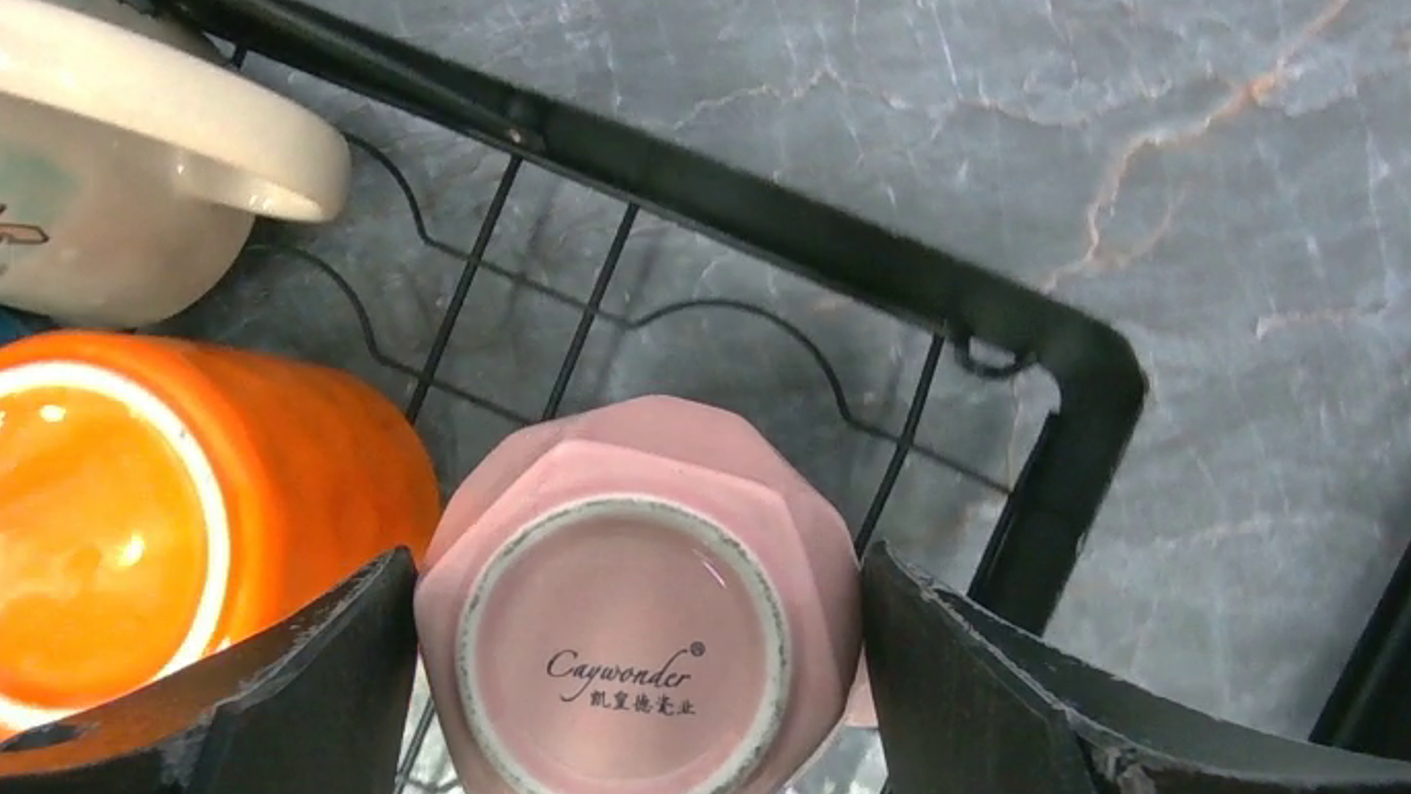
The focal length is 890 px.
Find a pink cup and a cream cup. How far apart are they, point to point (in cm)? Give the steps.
Pink cup: pixel (626, 663), depth: about 12.6 cm
Cream cup: pixel (13, 169), depth: about 17.9 cm
Difference across the image: about 15.4 cm
Depth difference = 17.9 - 12.6 = 5.3 cm
Distance = sqrt(difference across the image^2 + depth difference^2) = sqrt(15.4^2 + 5.3^2) = 16.3 cm
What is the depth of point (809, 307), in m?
0.26
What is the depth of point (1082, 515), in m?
0.19
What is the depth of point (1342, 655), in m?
0.24
